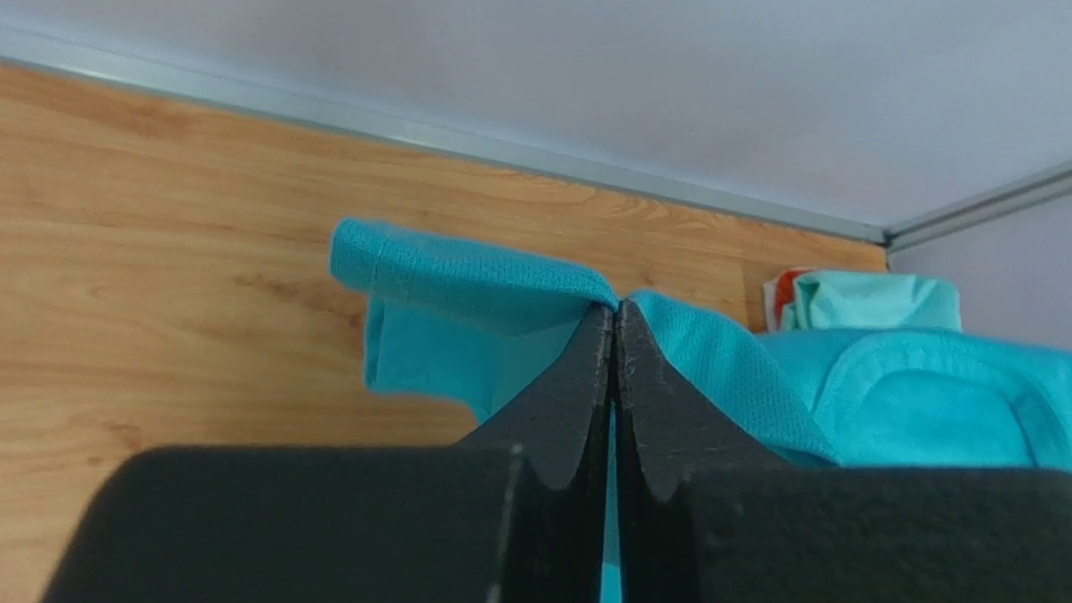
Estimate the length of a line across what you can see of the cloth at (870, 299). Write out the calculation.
Real size ≈ 22.4 cm
Edges: (765, 299), (958, 299)
Size in the image = 958 - 765 = 193 px
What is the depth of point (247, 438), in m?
0.48
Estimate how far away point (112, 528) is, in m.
0.03
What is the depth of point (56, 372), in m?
0.44
